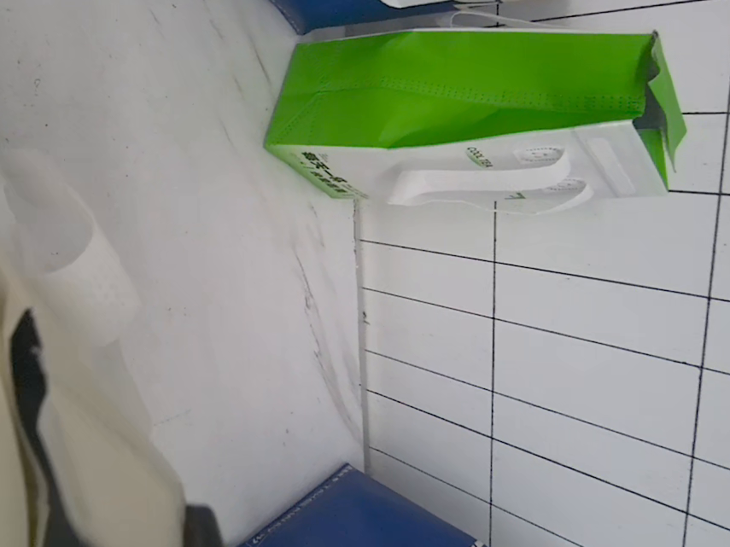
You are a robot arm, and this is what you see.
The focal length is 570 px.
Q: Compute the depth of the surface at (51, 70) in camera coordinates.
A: 32.8 centimetres
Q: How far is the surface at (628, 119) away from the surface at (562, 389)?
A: 33.1 centimetres
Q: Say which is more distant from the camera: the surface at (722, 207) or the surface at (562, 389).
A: the surface at (562, 389)
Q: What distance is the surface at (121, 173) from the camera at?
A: 39.0 centimetres
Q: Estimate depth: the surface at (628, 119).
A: 38.4 centimetres
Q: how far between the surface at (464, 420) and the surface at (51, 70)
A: 56.5 centimetres
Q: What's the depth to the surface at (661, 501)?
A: 64.3 centimetres
